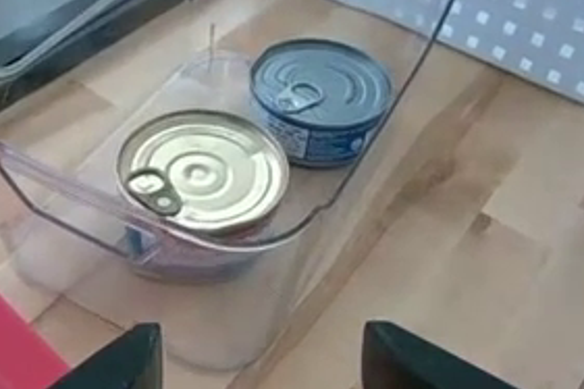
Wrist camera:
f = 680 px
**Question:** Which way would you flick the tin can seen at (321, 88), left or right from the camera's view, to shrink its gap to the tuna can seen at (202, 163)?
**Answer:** left

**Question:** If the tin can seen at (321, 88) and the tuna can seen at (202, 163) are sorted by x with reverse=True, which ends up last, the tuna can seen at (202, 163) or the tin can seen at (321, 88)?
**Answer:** the tuna can

